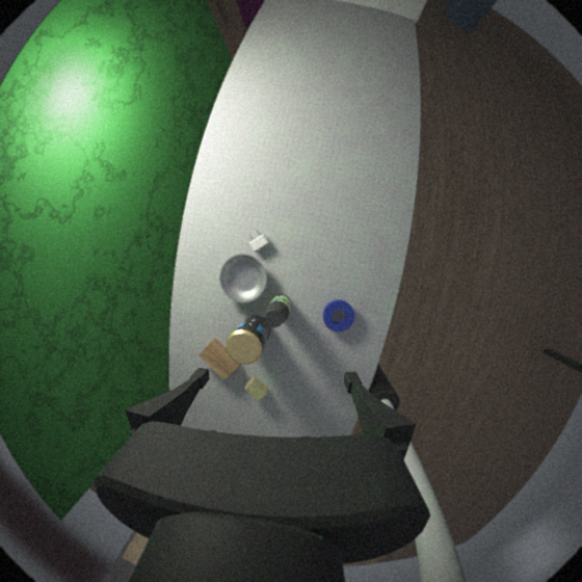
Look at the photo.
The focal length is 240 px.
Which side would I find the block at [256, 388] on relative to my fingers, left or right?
left
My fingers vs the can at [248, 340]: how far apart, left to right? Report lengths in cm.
6.6 left
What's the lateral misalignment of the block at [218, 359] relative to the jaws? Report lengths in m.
0.159 left
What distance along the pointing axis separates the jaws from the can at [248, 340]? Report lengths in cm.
24.3
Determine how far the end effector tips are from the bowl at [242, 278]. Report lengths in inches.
14.8
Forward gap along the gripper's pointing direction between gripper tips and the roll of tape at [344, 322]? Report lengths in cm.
33.7
